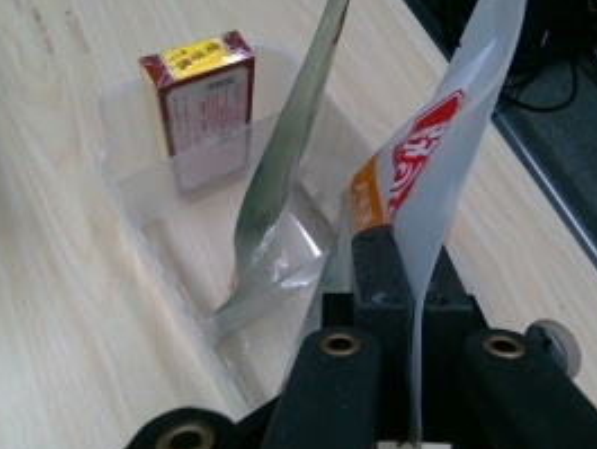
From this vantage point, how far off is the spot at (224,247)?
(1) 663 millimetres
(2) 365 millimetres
2
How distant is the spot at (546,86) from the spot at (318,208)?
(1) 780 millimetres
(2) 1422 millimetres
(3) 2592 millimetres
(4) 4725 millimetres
2
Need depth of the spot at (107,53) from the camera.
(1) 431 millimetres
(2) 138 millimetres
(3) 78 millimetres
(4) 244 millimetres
1
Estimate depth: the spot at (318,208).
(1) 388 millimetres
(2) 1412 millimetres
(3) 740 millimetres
1
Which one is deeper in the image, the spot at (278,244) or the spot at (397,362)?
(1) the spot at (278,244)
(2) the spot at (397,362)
1
